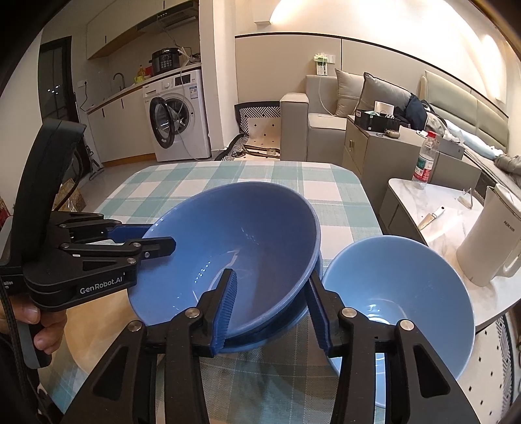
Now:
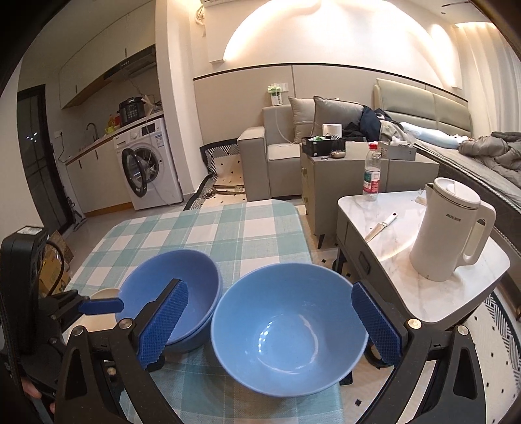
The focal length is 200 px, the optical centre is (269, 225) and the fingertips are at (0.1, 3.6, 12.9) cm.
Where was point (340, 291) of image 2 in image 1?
[449, 280]
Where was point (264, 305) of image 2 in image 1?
[363, 282]
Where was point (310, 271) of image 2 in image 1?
[420, 251]
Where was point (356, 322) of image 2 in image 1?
[463, 319]
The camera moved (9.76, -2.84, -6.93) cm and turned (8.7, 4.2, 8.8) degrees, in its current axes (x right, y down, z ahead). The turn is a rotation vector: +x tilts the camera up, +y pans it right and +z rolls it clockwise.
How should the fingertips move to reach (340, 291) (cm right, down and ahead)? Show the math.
In image 1: (449, 280)
Lens distortion: too large to triangulate
Estimated depth ≈ 22.1 cm
Right of the camera ≈ 8.5 cm
Down from the camera ≈ 7.9 cm
Offset = (right, down, depth) - fingertips = (8.5, 7.9, 22.1) - (0.1, 3.6, 12.9) = (8.4, 4.3, 9.2) cm
Is that point where the fingertips would close? no
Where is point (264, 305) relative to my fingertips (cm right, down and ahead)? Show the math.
In image 1: (363, 282)
Lens distortion: too large to triangulate
Estimated depth ≈ 25.1 cm
Right of the camera ≈ -0.8 cm
Down from the camera ≈ 10.5 cm
Offset = (right, down, depth) - fingertips = (-0.8, 10.5, 25.1) - (0.1, 3.6, 12.9) = (-0.9, 6.9, 12.2) cm
Is that point where the fingertips would close? no
